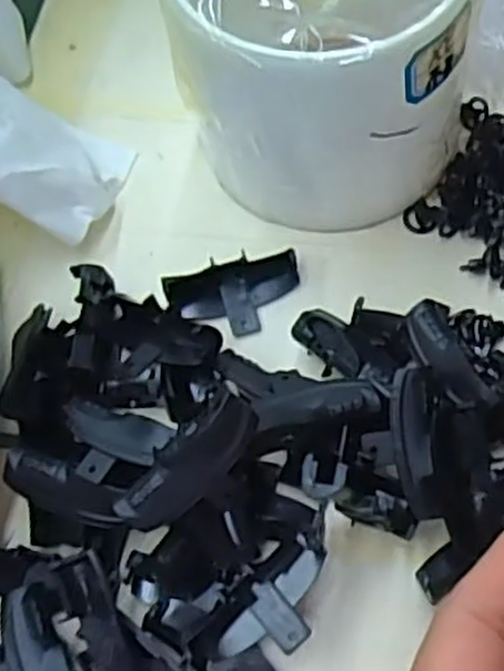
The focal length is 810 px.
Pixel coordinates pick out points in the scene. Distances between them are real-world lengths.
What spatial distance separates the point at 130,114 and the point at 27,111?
0.04 metres

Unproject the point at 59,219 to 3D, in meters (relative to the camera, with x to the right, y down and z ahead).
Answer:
(-0.058, -0.035, 0.262)

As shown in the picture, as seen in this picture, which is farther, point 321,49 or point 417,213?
point 417,213

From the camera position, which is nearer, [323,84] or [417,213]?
[323,84]

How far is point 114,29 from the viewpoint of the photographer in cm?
31.8

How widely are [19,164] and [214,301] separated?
0.07m

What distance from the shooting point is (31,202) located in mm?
257

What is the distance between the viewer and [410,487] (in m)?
0.21

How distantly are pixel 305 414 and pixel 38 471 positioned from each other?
0.07 meters

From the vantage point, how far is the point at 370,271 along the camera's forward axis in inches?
10.13

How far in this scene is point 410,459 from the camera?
0.21 metres

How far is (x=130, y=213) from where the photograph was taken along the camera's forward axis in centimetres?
27.9

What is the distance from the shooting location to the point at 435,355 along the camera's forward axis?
22.3 cm

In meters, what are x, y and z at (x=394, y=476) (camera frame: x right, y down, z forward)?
(0.038, 0.038, 0.211)

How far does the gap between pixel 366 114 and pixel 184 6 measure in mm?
54

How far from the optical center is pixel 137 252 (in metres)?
0.27

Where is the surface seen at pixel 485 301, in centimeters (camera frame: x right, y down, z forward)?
(7.3, -1.1, 24.7)

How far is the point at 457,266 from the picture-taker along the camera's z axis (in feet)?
0.83

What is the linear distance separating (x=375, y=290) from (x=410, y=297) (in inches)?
0.44
